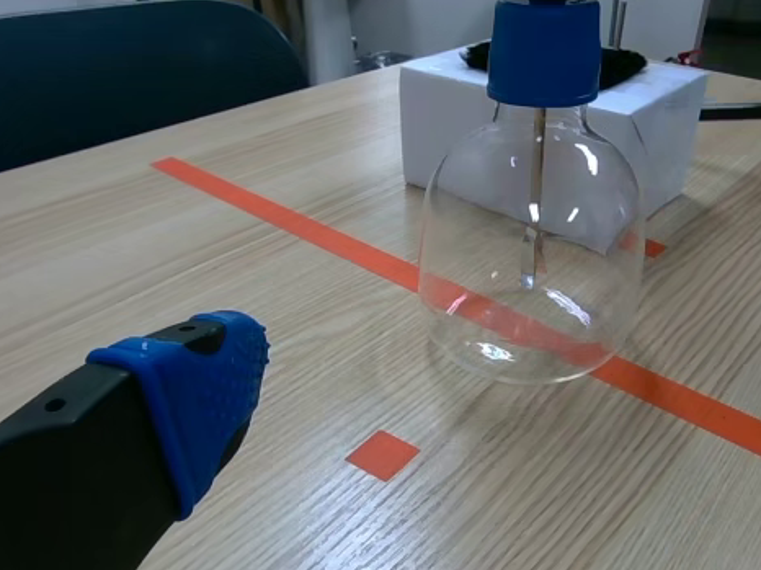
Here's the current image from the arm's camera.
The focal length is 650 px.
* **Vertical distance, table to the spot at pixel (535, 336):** 3.6 cm
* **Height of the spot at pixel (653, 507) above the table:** 0.0 cm
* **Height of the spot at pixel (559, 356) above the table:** 2.6 cm
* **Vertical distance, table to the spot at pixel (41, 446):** 12.8 cm
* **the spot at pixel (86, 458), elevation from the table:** 12.2 cm
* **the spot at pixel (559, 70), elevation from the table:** 12.3 cm
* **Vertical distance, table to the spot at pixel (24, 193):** 0.0 cm
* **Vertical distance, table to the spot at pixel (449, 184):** 8.1 cm
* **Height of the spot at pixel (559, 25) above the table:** 13.6 cm
